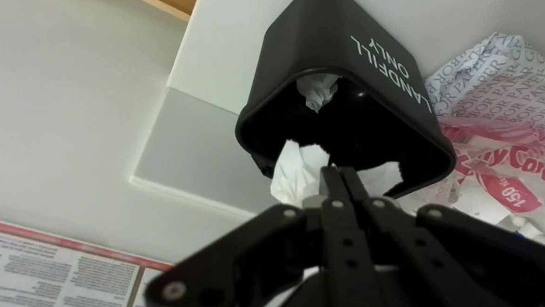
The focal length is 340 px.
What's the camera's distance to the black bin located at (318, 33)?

0.273 meters

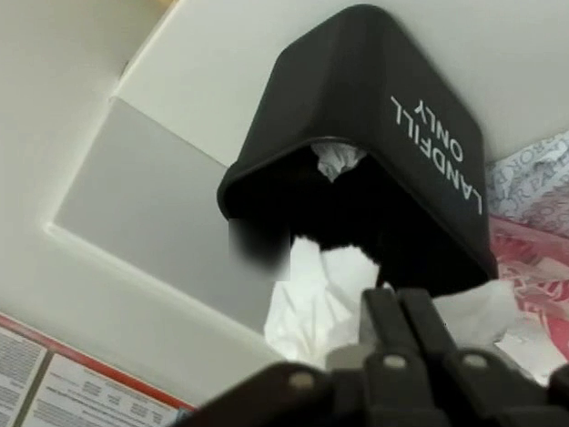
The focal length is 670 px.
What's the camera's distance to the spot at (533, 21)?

0.489 meters

